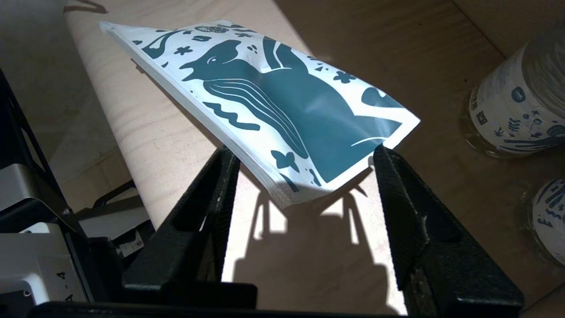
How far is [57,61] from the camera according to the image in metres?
1.206

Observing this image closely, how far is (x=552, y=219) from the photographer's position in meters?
0.188

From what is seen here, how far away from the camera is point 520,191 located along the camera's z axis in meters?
0.232

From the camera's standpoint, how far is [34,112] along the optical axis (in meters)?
1.147

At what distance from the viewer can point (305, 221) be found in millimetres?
233

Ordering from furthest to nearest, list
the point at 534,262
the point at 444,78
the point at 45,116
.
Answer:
the point at 45,116, the point at 444,78, the point at 534,262

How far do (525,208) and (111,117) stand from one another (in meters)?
0.365

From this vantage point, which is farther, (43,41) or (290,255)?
(43,41)

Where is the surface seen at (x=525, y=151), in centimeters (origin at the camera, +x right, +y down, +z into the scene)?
(18.0, -0.4, 21.0)

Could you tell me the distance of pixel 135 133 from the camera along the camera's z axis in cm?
26.4

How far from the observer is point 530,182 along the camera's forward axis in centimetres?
23.3

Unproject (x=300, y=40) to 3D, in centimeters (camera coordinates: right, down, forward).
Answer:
(1.7, -11.5, 28.0)

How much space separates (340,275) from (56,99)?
139.3 centimetres

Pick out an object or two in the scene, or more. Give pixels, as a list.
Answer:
- printed bag (274,97)

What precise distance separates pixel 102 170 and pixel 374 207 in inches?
43.99

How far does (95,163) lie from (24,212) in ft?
2.682

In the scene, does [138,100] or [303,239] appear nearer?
[303,239]

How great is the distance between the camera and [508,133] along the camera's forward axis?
0.200 m
